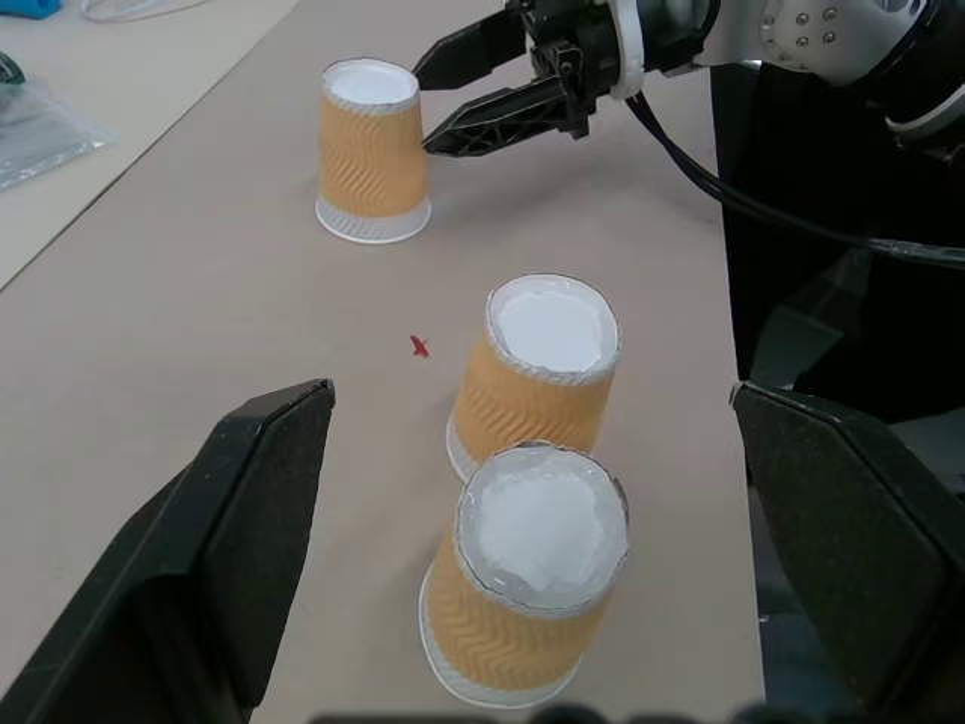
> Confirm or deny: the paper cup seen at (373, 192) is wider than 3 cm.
Yes.
